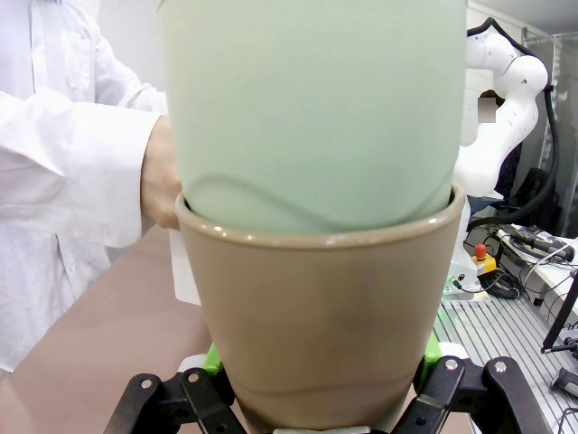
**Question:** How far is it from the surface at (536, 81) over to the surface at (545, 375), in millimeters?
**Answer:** 727 mm

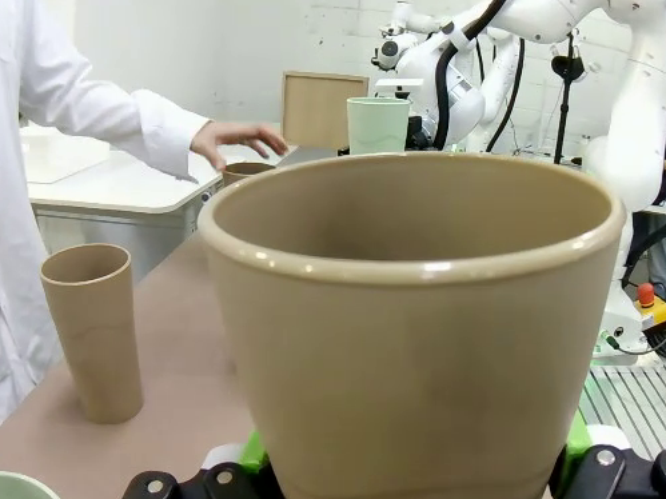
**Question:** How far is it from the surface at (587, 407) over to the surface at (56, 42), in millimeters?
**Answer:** 1012 mm

